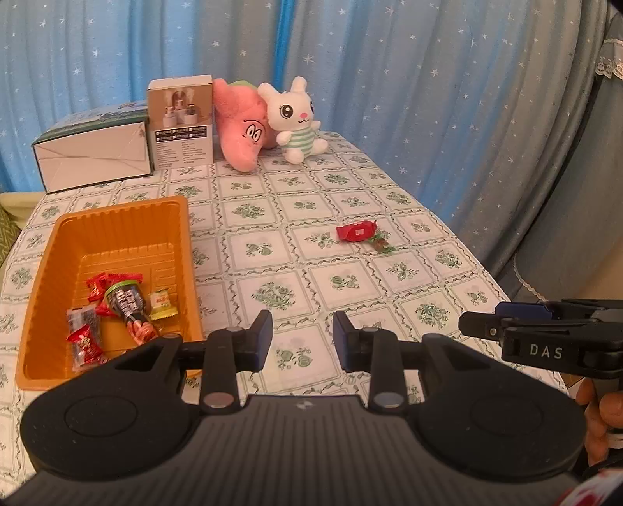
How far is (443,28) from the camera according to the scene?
2.023ft

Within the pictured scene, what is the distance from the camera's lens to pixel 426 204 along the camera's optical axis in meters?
1.127

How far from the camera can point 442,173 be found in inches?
40.59

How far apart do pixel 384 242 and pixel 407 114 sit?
624mm

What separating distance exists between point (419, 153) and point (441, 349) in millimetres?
968

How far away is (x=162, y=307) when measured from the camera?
0.972ft

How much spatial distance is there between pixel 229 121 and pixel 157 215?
29.3 centimetres

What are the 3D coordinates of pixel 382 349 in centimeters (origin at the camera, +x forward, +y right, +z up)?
(8.5, 2.5, -3.3)

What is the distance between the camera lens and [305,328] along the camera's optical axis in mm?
333

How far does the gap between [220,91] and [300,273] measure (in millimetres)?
403

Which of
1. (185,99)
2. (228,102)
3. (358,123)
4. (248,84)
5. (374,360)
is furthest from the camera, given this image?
(358,123)

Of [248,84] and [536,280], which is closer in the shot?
[248,84]

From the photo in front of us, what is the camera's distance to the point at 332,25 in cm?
60.2

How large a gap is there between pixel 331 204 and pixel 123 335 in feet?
1.312

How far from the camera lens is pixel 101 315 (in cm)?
28.0

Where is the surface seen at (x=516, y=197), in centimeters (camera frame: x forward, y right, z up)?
(97.3, 89.9, 20.2)

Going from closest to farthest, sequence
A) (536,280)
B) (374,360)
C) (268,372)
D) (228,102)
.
(374,360), (268,372), (228,102), (536,280)

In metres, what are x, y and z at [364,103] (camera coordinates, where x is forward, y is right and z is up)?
(0.827, 0.191, 0.450)

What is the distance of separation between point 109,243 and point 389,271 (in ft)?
1.394

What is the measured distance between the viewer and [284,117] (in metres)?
0.559

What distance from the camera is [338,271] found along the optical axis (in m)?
0.409

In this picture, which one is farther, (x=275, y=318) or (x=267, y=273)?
(x=267, y=273)

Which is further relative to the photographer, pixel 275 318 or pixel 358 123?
pixel 358 123
